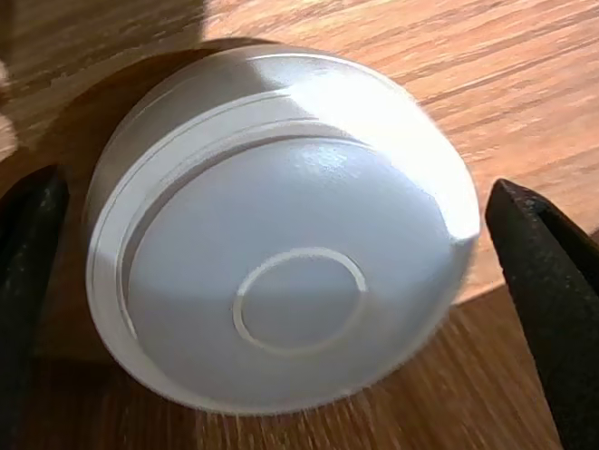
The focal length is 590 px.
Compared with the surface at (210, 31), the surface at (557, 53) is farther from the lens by 0.028 m.
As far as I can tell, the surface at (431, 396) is 0.178 m from the camera.
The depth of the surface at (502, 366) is 0.180 m.
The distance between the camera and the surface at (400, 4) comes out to 0.149 m.
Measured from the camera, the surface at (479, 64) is 0.164 m away.
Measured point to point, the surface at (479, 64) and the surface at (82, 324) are 0.136 m apart.
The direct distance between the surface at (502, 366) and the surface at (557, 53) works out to 0.089 m.
